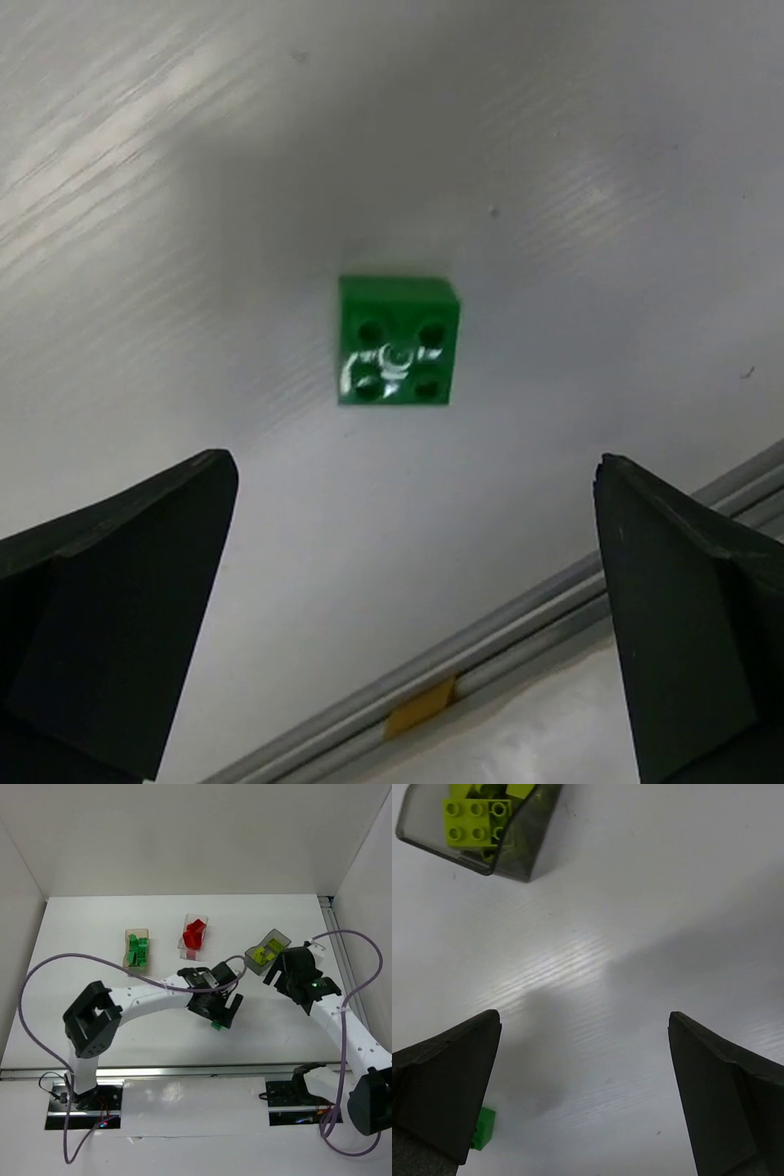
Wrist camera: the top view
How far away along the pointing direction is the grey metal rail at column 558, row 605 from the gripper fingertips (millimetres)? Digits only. 19
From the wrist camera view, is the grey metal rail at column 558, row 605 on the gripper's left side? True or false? False
